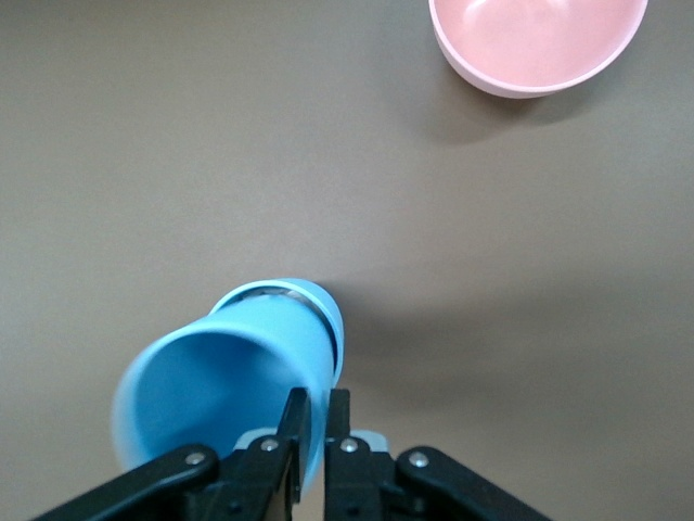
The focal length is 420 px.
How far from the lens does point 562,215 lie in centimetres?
31.8

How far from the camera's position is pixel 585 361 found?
318 mm

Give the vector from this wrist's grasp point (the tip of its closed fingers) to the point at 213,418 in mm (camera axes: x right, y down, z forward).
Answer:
(-49, 8, 18)

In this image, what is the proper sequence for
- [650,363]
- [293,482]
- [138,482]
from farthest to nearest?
1. [650,363]
2. [293,482]
3. [138,482]

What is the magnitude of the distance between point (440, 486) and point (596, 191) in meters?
0.293

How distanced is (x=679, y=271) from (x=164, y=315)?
40.2cm

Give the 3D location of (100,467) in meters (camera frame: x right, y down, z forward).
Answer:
(-0.209, 0.171, 0.347)

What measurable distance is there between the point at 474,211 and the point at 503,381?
0.134m

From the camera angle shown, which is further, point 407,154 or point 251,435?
point 407,154

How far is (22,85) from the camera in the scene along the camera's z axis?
0.347m

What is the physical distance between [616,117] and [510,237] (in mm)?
120

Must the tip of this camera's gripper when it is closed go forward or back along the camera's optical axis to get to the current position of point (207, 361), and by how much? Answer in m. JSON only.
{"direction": "forward", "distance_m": 0.028}

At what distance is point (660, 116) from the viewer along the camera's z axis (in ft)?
1.023

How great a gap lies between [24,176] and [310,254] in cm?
25.1

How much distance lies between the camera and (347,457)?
0.367ft

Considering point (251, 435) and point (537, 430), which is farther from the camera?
point (537, 430)

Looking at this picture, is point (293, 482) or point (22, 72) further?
point (22, 72)

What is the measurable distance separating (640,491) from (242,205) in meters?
0.378

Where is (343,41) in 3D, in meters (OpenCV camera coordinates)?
(-0.005, -0.173, 0.328)

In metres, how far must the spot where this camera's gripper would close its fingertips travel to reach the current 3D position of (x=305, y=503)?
0.222

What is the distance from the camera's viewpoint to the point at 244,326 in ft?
0.526

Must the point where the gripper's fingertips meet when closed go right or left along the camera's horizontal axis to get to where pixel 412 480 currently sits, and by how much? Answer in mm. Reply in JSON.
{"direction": "right", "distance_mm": 26}

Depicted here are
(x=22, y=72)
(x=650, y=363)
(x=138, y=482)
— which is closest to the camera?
(x=138, y=482)

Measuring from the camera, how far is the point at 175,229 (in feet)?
1.115

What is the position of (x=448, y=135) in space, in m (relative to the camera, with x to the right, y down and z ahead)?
(0.076, -0.098, 0.323)

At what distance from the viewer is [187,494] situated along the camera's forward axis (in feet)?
0.335

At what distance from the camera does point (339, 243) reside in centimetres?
33.0
